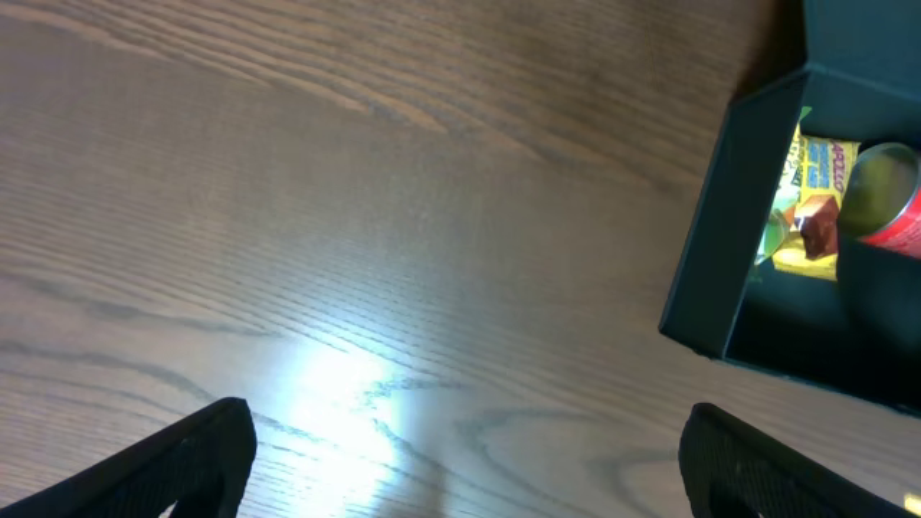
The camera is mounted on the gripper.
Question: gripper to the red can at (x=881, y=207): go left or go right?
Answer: right

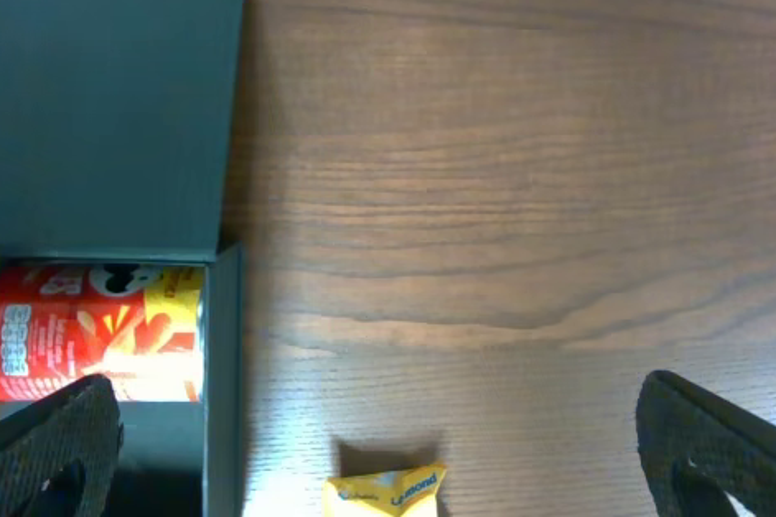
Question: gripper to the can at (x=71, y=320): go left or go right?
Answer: left

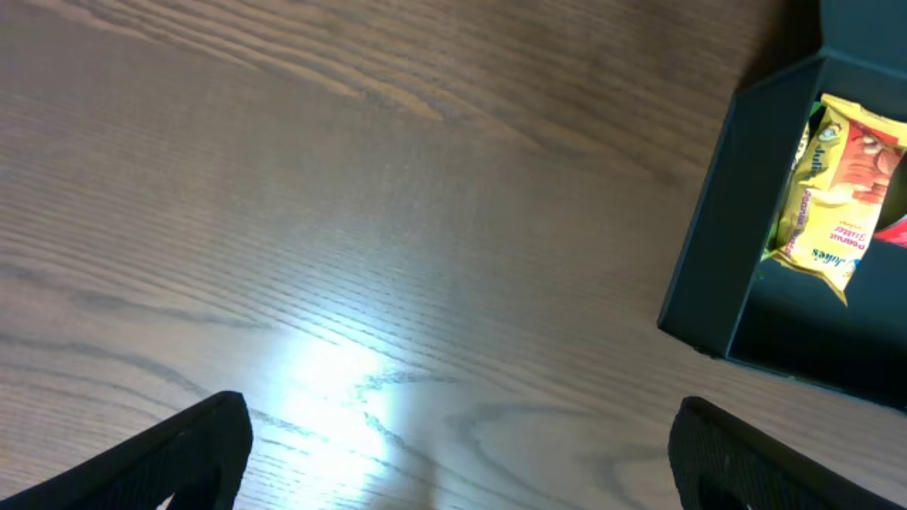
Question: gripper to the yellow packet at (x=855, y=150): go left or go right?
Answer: right

